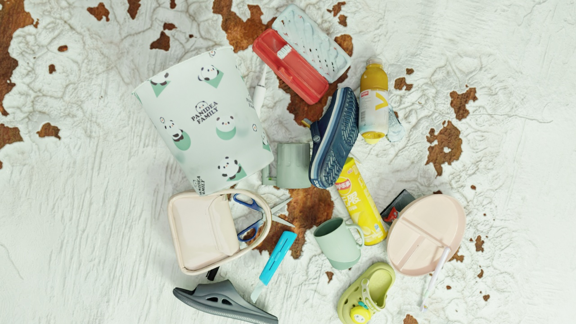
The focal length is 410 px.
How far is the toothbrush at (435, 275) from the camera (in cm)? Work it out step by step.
Edges: (447, 246), (421, 311)
Physical size parallel to the image plane ≈ 17.8 cm
Size in the image = √((447 - 421)² + (311 - 246)²) = 70 px
Depth = focal length · physical size / size in the image = 410 · 17.8 / 70 = 104.3 cm
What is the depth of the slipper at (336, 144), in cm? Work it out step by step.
Edges: (335, 91), (332, 185)
Physical size parallel to the image plane ≈ 21.8 cm
Size in the image = √((335 - 332)² + (185 - 91)²) = 94 px
Depth = focal length · physical size / size in the image = 410 · 21.8 / 94 = 95.1 cm
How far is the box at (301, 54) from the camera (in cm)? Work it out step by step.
Edges: (274, 20), (336, 80)
Physical size parallel to the image plane ≈ 20.1 cm
Size in the image = √((336 - 274)² + (80 - 20)²) = 86 px
Depth = focal length · physical size / size in the image = 410 · 20.1 / 86 = 95.8 cm
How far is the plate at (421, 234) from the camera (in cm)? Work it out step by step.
Edges: (426, 195), (426, 274)
Physical size parallel to the image plane ≈ 19.4 cm
Size in the image = 274 - 195 = 79 px
Depth = focal length · physical size / size in the image = 410 · 19.4 / 79 = 100.7 cm
